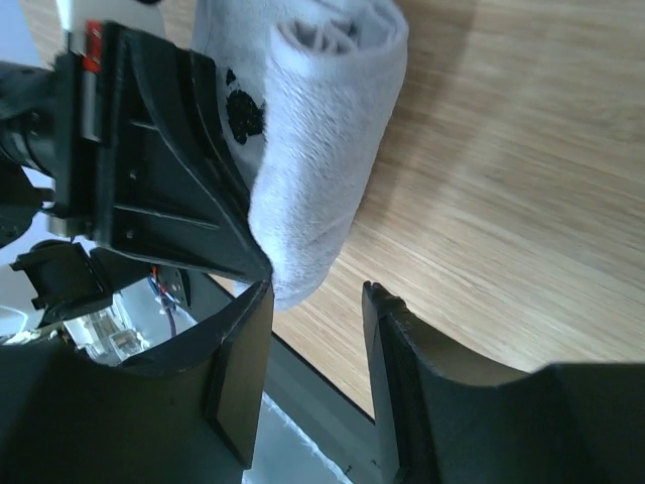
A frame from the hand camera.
How far is the spot at [532, 260] from where the picture was taken? Measure in centimetres.
Answer:
Approximately 15.8 cm
How far into the scene is the spot at [181, 75], counting from the camera? Measure in centimetres.
Answer:
Approximately 18.7 cm
Distance of the spot at [93, 306] from camera < 62 cm? Return a boolean.
Answer:
True
So how much further back is the spot at [570, 182] than the spot at [283, 64], then? Measure in centimetres.
Answer:
Approximately 2.1 cm
